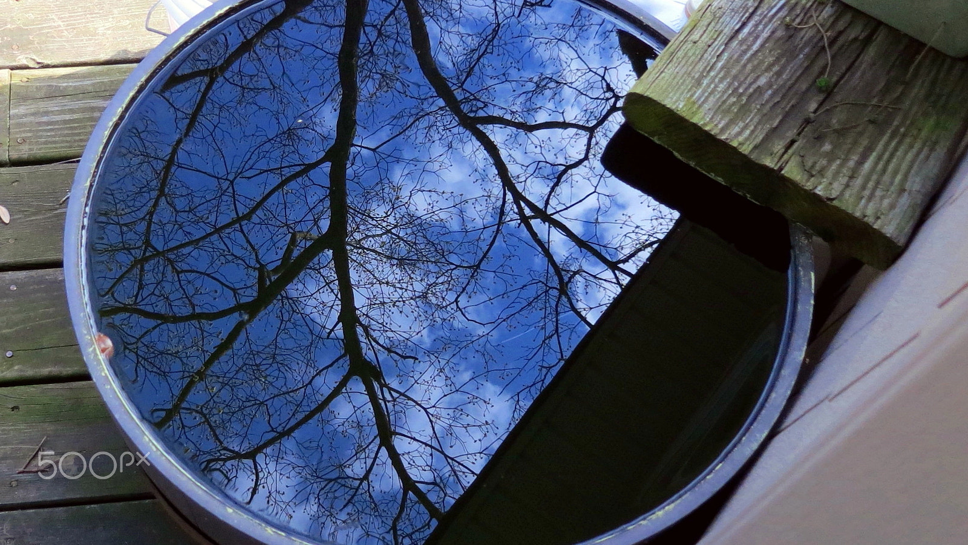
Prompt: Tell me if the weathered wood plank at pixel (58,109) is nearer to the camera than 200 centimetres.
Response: Yes

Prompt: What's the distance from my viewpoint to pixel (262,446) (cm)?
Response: 70.8

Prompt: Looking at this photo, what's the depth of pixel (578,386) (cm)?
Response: 74.6

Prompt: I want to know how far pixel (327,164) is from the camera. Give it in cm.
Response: 82.3

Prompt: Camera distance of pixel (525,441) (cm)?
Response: 72.7

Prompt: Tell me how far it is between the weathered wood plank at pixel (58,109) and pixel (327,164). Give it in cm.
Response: 53.0

